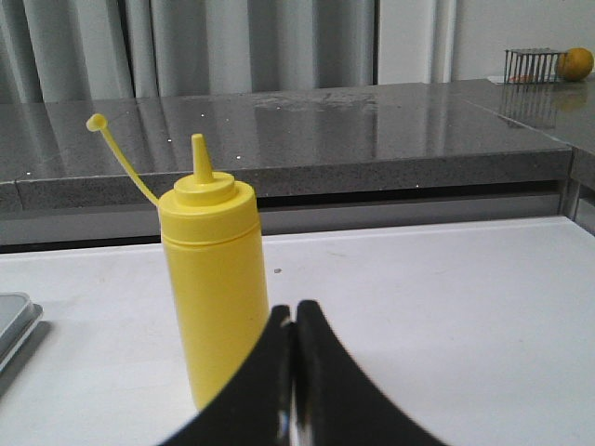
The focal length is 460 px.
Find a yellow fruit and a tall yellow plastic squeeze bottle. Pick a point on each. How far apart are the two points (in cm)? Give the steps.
Yellow fruit: pixel (575, 64), depth ≈ 100.9 cm
Tall yellow plastic squeeze bottle: pixel (211, 241), depth ≈ 27.1 cm
Difference in the image plane ≈ 74.4 cm
Depth difference = 100.9 − 27.1 = 73.8 cm
Total distance = √(difference in the image plane² + depth difference²) = √(74.4² + 73.8²) = 104.8 cm
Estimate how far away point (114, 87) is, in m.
1.12
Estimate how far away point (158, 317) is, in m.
0.45
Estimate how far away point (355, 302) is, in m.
0.46
